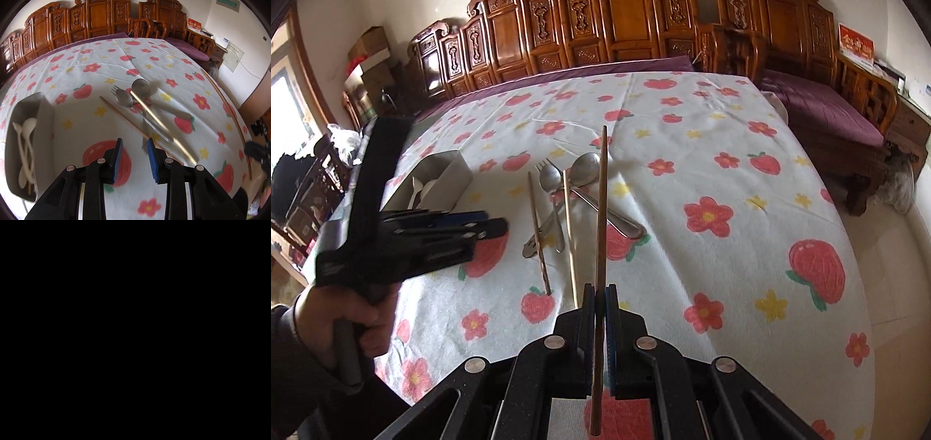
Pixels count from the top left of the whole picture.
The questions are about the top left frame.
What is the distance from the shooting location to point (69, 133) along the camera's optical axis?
0.163 metres

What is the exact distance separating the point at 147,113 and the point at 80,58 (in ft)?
1.126

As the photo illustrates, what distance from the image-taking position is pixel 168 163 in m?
0.075

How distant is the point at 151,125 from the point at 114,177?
0.132m

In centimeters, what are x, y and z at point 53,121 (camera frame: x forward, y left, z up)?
(17.0, 17.3, -1.3)

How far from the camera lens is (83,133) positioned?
0.167m

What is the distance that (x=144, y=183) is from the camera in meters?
0.133

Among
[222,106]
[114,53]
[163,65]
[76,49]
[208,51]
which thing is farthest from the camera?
[208,51]

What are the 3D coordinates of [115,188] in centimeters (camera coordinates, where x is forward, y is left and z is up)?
(12.4, 3.0, -10.9)

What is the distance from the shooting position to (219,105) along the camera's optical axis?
24.5 centimetres

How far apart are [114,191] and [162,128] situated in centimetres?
13.7

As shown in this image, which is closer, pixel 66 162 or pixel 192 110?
pixel 66 162

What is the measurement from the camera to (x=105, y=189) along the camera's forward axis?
4.75 inches

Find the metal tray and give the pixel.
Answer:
(42,128)

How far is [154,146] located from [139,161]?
0.064m

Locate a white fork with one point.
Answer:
[18, 134]

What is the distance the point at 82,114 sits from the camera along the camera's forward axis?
187mm

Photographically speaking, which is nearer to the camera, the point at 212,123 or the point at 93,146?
the point at 93,146

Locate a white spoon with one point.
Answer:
[28,135]

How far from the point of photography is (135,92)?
21.9 cm
